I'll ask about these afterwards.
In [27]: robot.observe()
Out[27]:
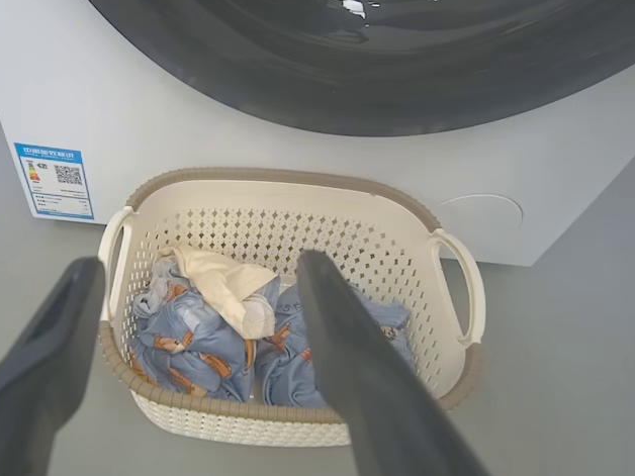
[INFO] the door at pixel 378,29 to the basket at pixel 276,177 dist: 183mm
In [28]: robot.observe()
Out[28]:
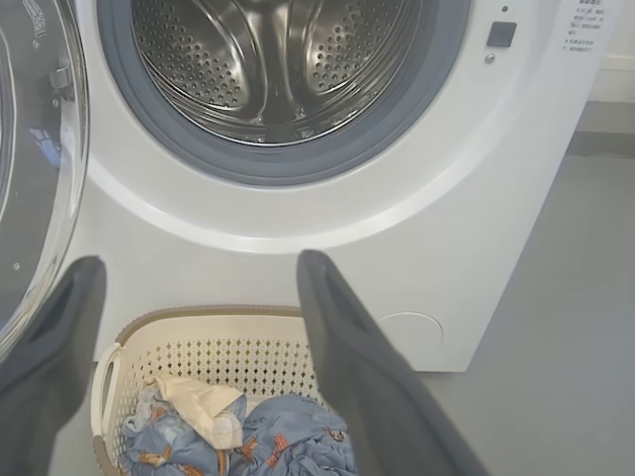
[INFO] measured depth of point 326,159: 523mm
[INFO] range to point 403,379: 85mm
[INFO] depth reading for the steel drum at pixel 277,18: 695mm
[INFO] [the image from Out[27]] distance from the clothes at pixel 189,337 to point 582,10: 365mm
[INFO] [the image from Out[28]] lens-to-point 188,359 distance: 611mm
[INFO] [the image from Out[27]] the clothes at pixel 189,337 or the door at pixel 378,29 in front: The door
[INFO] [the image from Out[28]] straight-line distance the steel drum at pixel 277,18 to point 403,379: 698mm
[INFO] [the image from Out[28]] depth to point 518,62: 483mm
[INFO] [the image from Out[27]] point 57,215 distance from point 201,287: 217mm
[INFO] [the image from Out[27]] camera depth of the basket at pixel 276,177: 482mm
